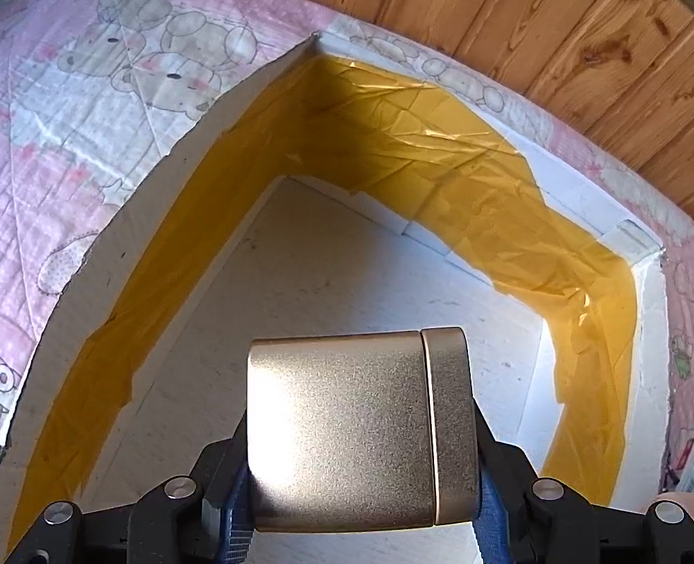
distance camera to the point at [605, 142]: 41 centimeters
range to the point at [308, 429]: 9 centimeters
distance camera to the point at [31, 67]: 27 centimeters
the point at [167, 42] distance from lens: 31 centimeters
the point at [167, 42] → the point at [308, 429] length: 35 centimeters
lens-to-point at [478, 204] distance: 23 centimeters
